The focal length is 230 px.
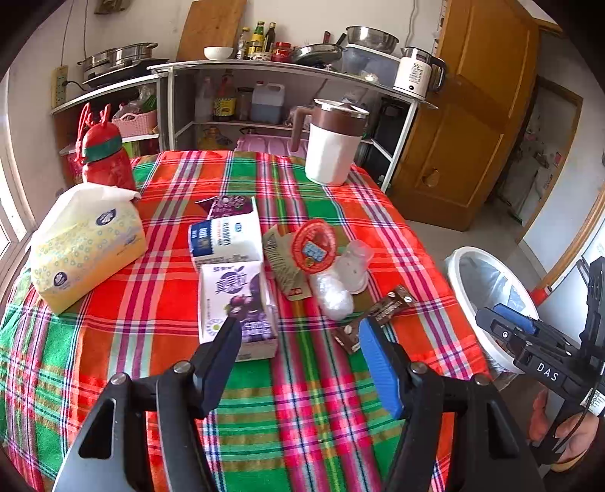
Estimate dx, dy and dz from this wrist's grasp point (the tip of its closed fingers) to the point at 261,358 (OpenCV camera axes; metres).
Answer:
(-0.028, 0.038, 0.031)

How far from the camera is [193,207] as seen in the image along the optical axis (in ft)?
0.892

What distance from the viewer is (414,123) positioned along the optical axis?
909 millimetres

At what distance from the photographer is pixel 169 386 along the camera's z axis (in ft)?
0.198

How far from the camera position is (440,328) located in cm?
21.1

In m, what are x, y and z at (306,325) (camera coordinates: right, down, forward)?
(0.006, 0.055, 0.192)

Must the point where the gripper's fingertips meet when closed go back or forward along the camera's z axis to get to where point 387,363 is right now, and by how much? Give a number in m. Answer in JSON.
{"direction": "back", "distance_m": 0.051}

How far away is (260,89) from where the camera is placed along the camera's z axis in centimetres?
89.1

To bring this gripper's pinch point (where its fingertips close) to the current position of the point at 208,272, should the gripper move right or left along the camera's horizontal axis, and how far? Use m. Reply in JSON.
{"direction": "left", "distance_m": 0.069}

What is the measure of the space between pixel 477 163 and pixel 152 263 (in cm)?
160.6

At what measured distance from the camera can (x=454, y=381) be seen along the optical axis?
0.066 m

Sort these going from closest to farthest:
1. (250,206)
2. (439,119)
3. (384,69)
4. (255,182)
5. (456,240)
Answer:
(250,206) → (255,182) → (384,69) → (439,119) → (456,240)

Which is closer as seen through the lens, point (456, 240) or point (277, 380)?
point (277, 380)

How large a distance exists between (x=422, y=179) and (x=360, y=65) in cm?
71.3

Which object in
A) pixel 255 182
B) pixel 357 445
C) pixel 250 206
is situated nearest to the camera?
pixel 357 445

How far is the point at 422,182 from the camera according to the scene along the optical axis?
1.147 metres

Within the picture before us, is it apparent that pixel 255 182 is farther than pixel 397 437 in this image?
Yes

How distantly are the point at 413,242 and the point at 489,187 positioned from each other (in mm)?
1479

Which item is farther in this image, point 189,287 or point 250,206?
point 250,206

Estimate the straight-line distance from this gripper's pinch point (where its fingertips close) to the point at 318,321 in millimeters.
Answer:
71

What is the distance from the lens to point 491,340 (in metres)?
0.194

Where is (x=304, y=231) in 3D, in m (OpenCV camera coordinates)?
(0.004, -0.023, 0.188)

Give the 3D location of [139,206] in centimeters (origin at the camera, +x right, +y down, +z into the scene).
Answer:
(-22.1, -7.5, 26.1)

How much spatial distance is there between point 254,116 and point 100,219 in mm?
1078

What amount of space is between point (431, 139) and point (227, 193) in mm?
1161

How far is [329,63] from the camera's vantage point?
2.414ft

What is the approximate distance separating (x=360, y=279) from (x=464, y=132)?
1303 mm
